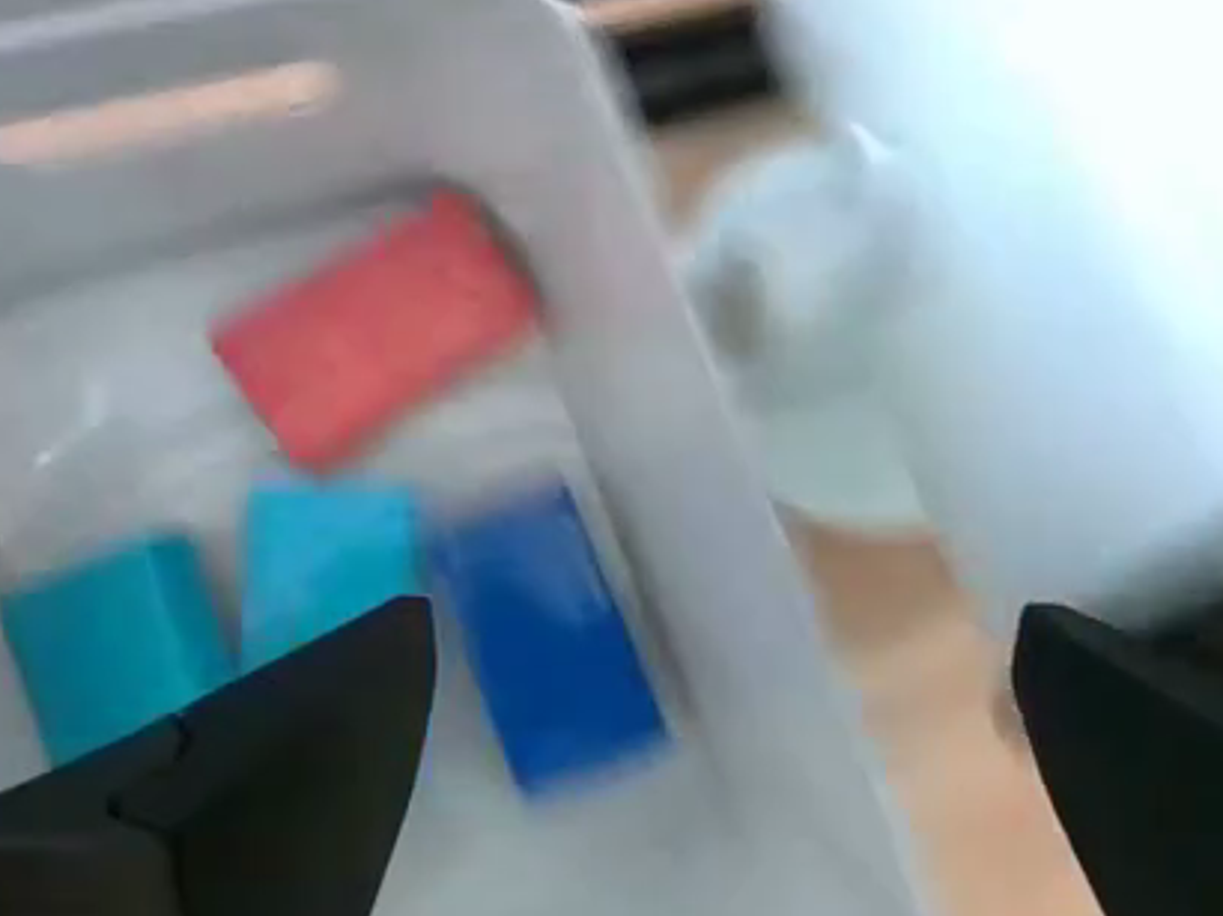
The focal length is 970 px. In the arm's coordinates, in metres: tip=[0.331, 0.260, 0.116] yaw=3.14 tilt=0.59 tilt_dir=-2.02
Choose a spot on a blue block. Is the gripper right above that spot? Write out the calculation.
Blue block: pixel (544, 642)
Going straight down, the gripper lands at: (547, 642)
Offset right in the image: about 0.000 m
Offset up in the image: about 0.000 m
Image right, in the arm's axes = (cos(yaw), sin(yaw)) = (cos(3.14), sin(3.14)) = (-1.000, 0.002)
Image up, in the arm's axes = (-sin(yaw), cos(yaw)) = (-0.002, -1.000)
Move = offset right * image right + offset up * image up = 0.000 * (-1.000, 0.002) + 0.000 * (-0.002, -1.000) = (0.000, 0.000) m
New position = tip + move = (0.331, 0.260) + (0.000, 0.000) = (0.331, 0.260) m
Length of the move = sqrt(0.000^2 + 0.000^2) = 0.000 m
Lined up (within 0.02 m)? 0.000 < 0.02, so yes
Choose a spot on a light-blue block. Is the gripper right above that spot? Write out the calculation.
Light-blue block: pixel (326, 559)
Going straight down, the gripper lands at: (547, 642)
Offset right in the image: about -0.046 m
Offset up in the image: about 0.017 m
Image right, in the arm's axes = (cos(yaw), sin(yaw)) = (cos(3.14), sin(3.14)) = (-1.000, 0.002)
Image up, in the arm's axes = (-sin(yaw), cos(yaw)) = (-0.002, -1.000)
Move = offset right * image right + offset up * image up = -0.046 * (-1.000, 0.002) + 0.017 * (-0.002, -1.000) = (0.046, -0.017) m
New position = tip + move = (0.331, 0.260) + (0.046, -0.017) = (0.377, 0.243) m
Length of the move = sqrt(0.046^2 + (-0.017)^2) = 0.049 m
Lined up (within 0.02 m)? 0.049 >= 0.02, so no
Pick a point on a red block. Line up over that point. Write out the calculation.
Red block: pixel (377, 329)
Going straight down, the gripper lands at: (547, 642)
Offset right in the image: about -0.038 m
Offset up in the image: about 0.065 m
Image right, in the arm's axes = (cos(yaw), sin(yaw)) = (cos(3.14), sin(3.14)) = (-1.000, 0.002)
Image up, in the arm's axes = (-sin(yaw), cos(yaw)) = (-0.002, -1.000)
Move = offset right * image right + offset up * image up = -0.038 * (-1.000, 0.002) + 0.065 * (-0.002, -1.000) = (0.038, -0.065) m
New position = tip + move = (0.331, 0.260) + (0.038, -0.065) = (0.369, 0.195) m
Length of the move = sqrt(0.038^2 + (-0.065)^2) = 0.075 m
Lined up already (within 0.02 m)? 0.075 >= 0.02, so no
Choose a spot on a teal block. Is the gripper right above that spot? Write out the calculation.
Teal block: pixel (117, 642)
Going straight down, the gripper lands at: (547, 642)
Offset right in the image: about -0.083 m
Offset up in the image: about 0.000 m
Image right, in the arm's axes = (cos(yaw), sin(yaw)) = (cos(3.14), sin(3.14)) = (-1.000, 0.002)
Image up, in the arm's axes = (-sin(yaw), cos(yaw)) = (-0.002, -1.000)
Move = offset right * image right + offset up * image up = -0.083 * (-1.000, 0.002) + 0.000 * (-0.002, -1.000) = (0.083, 0.000) m
New position = tip + move = (0.331, 0.260) + (0.083, 0.000) = (0.414, 0.260) m
Length of the move = sqrt(0.083^2 + 0.000^2) = 0.083 m
Lined up (within 0.02 m)? 0.083 >= 0.02, so no
